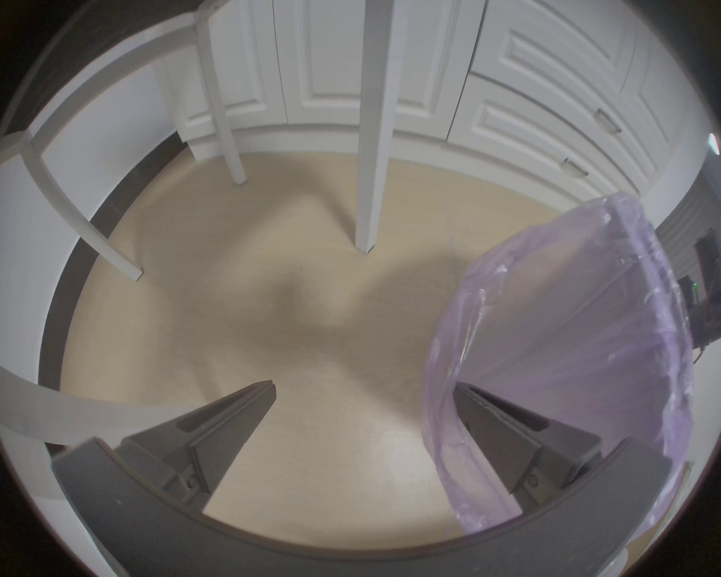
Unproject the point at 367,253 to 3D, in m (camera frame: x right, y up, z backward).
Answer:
(0.012, 0.059, -0.311)

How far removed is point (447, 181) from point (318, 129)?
1.178 ft

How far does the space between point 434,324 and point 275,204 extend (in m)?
0.375

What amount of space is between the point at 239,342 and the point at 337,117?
518mm

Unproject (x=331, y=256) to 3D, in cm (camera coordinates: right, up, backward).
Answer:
(-4.7, 5.3, -31.0)

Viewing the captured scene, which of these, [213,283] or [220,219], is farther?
[220,219]

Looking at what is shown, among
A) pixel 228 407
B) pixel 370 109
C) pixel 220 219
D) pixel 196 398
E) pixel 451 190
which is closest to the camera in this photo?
pixel 228 407

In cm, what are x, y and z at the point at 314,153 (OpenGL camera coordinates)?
(-12.8, 37.7, -46.5)

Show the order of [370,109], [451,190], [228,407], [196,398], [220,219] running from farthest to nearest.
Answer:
[451,190], [220,219], [196,398], [370,109], [228,407]

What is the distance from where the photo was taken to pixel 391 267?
0.308 m

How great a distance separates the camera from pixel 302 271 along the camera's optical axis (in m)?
0.296

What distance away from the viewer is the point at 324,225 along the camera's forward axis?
340 millimetres

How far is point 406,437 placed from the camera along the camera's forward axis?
0.202m

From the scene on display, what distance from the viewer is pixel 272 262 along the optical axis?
302 millimetres

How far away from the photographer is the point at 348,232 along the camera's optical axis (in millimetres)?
335

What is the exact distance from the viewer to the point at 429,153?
43.0cm

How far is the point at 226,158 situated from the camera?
33.1 cm

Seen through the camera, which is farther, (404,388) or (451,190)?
(451,190)

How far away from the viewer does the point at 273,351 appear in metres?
0.240

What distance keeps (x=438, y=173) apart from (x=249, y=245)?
1.596ft

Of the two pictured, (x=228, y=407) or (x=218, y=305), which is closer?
(x=228, y=407)

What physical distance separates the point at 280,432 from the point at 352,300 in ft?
0.658

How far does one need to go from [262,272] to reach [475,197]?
0.507 metres
